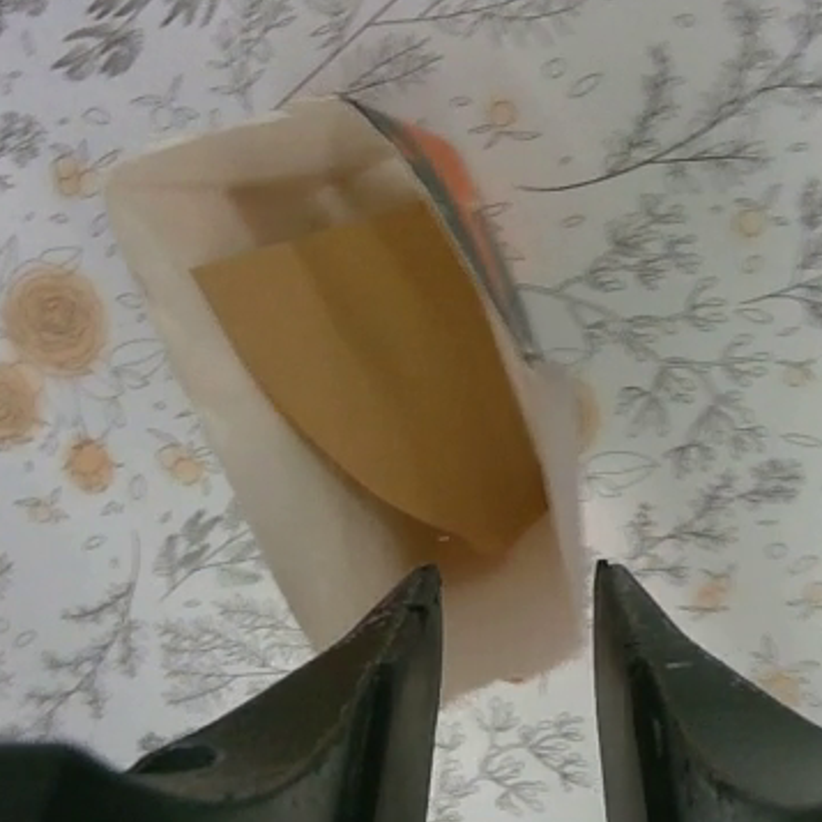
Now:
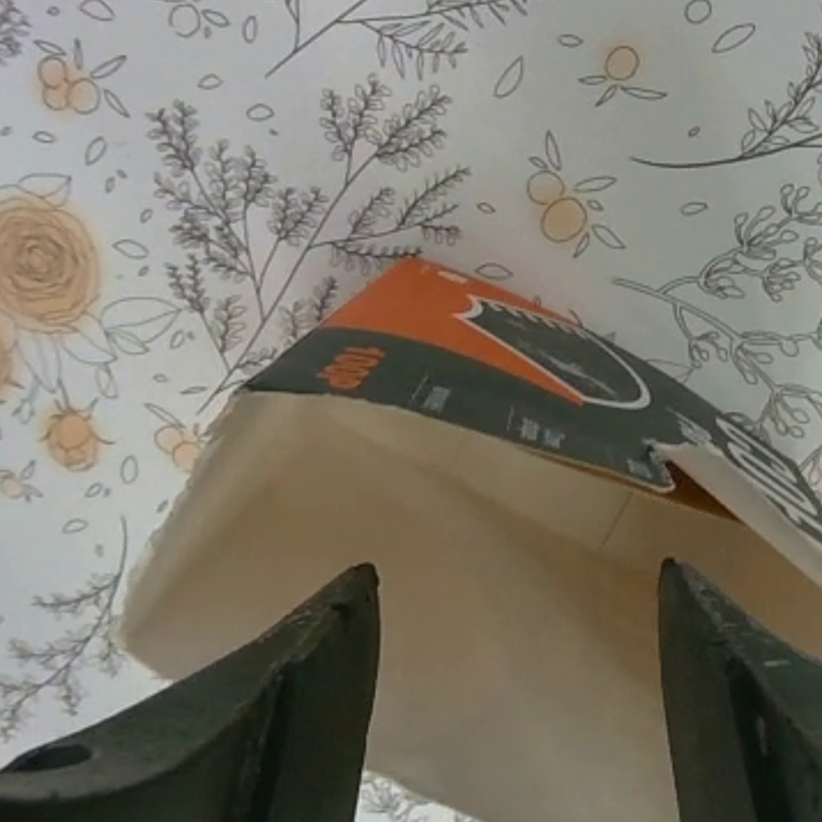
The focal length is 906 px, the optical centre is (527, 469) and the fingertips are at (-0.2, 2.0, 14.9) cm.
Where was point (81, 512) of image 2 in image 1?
[99, 529]
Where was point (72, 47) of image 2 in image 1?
[79, 146]
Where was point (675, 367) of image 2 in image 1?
[577, 352]
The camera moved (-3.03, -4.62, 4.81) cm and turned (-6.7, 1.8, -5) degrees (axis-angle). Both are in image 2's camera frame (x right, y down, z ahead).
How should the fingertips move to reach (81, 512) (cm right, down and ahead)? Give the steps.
Match in image 1: (99, 529)
Lens distortion: small
With the camera's turn undone = (99, 529) rotated by (6.7, -1.8, 5) degrees = (64, 384)
Parallax in y = 384 − 512 = -128 px
Pixels from centre = 384 − 469 = -85 px
Depth = (focal length × move down − pixels from centre × move ahead) / parallax = (906 × (-4.62) − (-85) × 4.81) / (-128) = (-4185.72 − (-408.85)) / (-128) = -3776.87 / (-128) = 29.5 cm
Right of the camera = (x − centre x) × depth / focal length = (81 − 527) × 29.5 / 906 = -14.5 cm
Down from the camera = (y − centre y) × depth / focal length = (512 − 469) × 29.5 / 906 = 1.4 cm
Offset = (right, down, depth) − fingertips = (-14.5, 1.4, 29.5) − (-0.2, 2.0, 14.9) = (-14.3, -0.6, 14.6) cm
Between the fingers? no
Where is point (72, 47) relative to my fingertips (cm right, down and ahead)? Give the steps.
Match in image 1: (79, 146)
Lens distortion: small
With the camera's turn undone = (79, 146) rotated by (6.7, -1.8, 5) degrees = (55, -29)
Parallax in y = -29 − 47 = -76 px
Pixels from centre = -29 − 469 = -498 px
Depth = (focal length × move down − pixels from centre × move ahead) / parallax = (906 × (-4.62) − (-498) × 4.81) / (-76) = (-4185.72 − (-2395.38)) / (-76) = -1790.34 / (-76) = 23.6 cm
Right of the camera ≈ -12.0 cm
Down from the camera ≈ -11.2 cm
Offset = (right, down, depth) − fingertips = (-12.0, -11.2, 23.6) − (-0.2, 2.0, 14.9) = (-11.8, -13.2, 8.7) cm
Between the fingers? no
